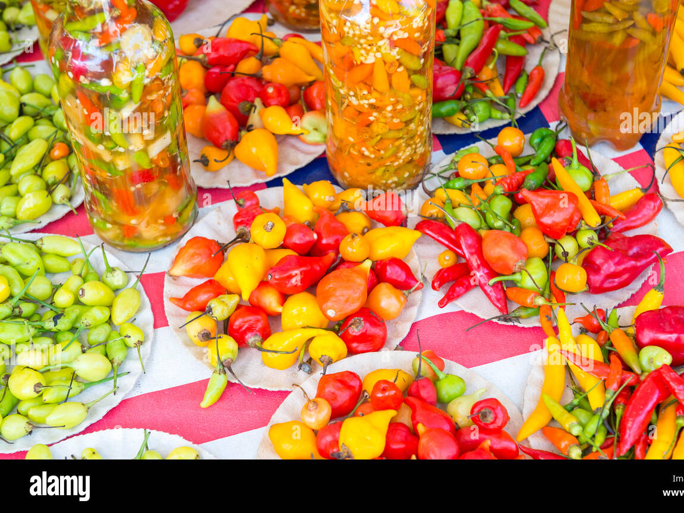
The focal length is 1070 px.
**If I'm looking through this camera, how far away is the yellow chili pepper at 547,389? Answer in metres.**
I'd say 0.664 metres.

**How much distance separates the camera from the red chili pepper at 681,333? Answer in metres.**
0.657 metres, roughly.

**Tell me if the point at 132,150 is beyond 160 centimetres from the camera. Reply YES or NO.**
NO

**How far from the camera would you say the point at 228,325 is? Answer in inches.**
The camera is 27.6 inches from the point at 228,325.

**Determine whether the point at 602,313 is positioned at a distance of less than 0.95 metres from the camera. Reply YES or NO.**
YES

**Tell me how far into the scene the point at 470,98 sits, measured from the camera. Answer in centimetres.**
84.9 centimetres.

